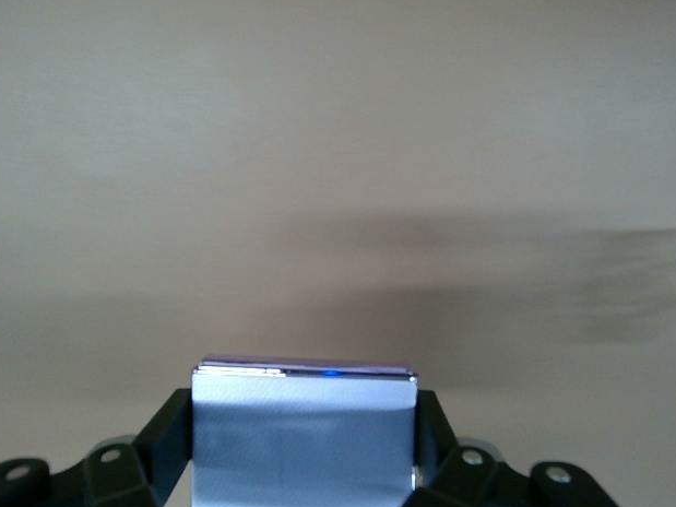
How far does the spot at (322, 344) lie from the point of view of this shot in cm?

36.8

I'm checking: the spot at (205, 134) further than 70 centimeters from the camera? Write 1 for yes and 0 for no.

0

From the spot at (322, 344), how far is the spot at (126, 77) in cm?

26.3

